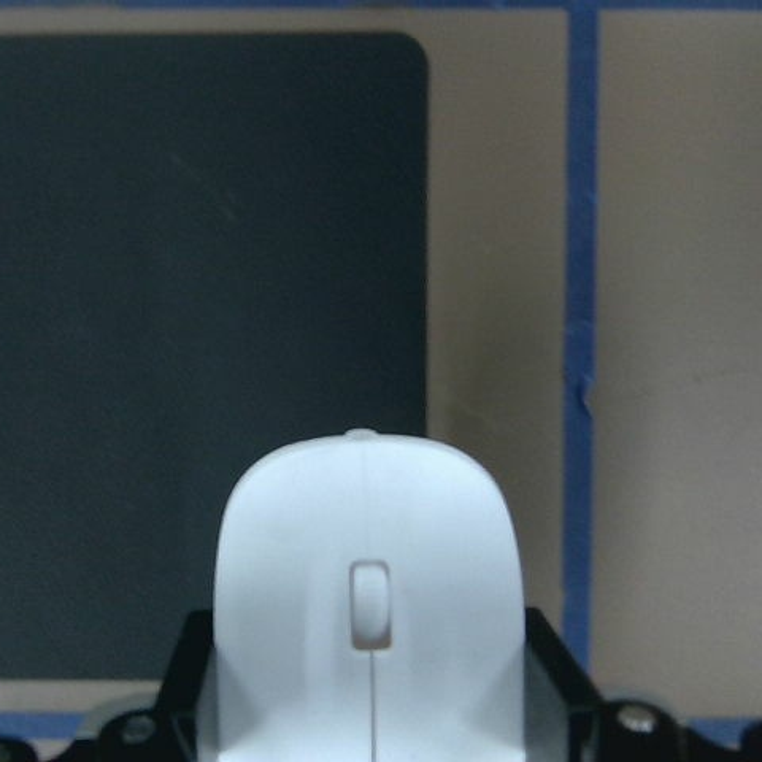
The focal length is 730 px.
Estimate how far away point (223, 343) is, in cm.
23.7
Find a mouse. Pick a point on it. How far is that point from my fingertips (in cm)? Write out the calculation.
Where the fingertips would meet: at (364, 651), depth: about 16.0 cm
Mouse: at (370, 591), depth: about 13.3 cm
Forward = object depth - fingertip depth = 13.3 - 16.0 = -2.7 cm
Right of the fingertips: about -0.1 cm
Down from the fingertips: about -2.1 cm
Distance = sqrt(forward^2 + right^2 + down^2) = sqrt((-2.7)^2 + (-0.1)^2 + (-2.1)^2) = 3.4 cm
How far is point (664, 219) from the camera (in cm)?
23.5
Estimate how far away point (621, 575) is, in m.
0.245
